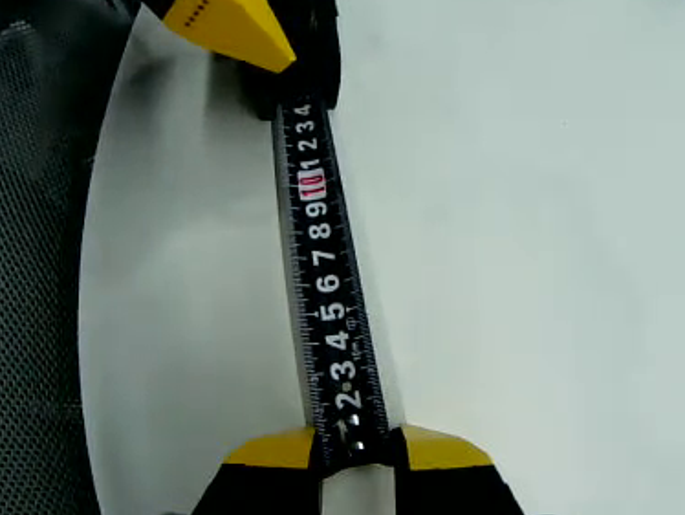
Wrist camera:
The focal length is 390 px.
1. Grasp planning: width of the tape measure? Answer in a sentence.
I'd estimate 2.4 cm.
